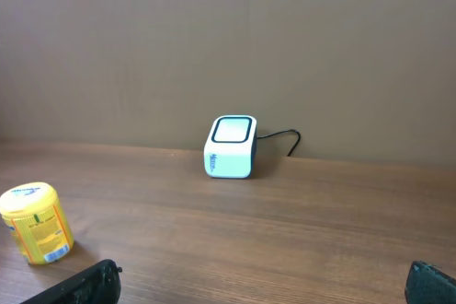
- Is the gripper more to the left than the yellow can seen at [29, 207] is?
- No.
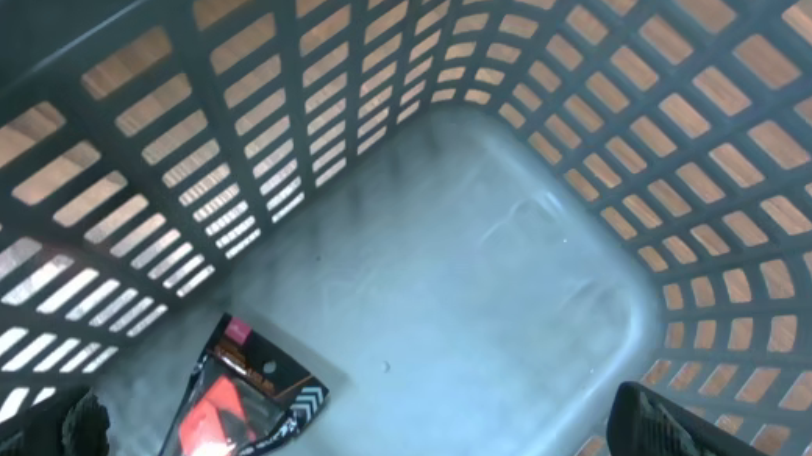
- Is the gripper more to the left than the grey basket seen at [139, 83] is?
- No.
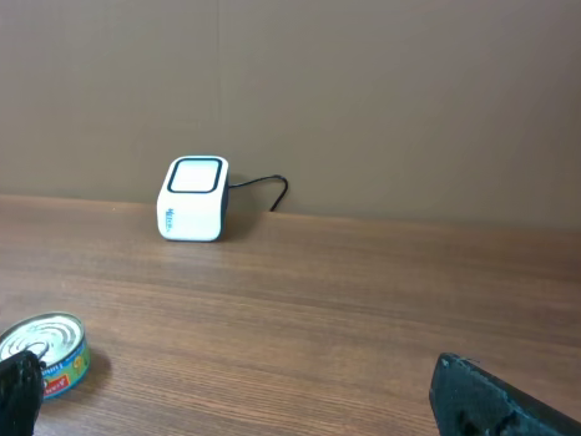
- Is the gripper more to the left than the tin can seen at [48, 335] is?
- No.
